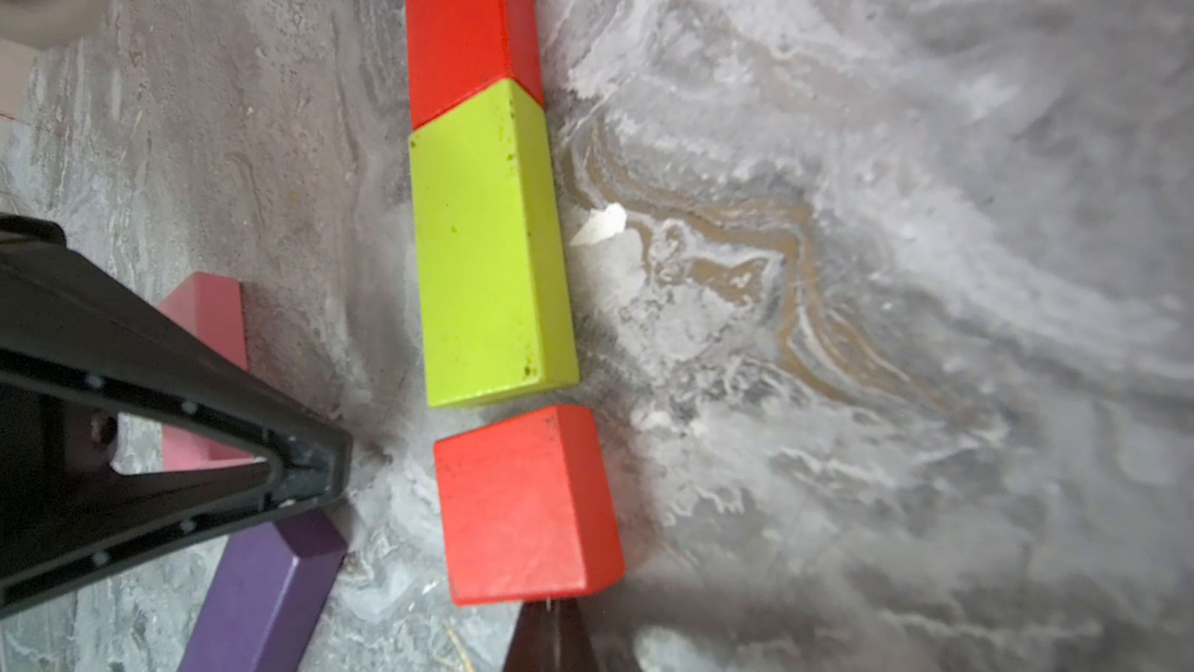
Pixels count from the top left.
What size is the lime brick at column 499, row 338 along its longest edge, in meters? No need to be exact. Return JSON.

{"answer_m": 0.06}

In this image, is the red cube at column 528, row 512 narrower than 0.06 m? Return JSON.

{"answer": true}

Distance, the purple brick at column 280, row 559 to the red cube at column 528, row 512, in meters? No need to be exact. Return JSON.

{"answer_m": 0.08}

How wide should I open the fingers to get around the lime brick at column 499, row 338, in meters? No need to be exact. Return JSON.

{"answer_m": 0.03}

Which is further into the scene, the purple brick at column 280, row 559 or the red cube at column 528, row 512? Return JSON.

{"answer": "purple brick"}

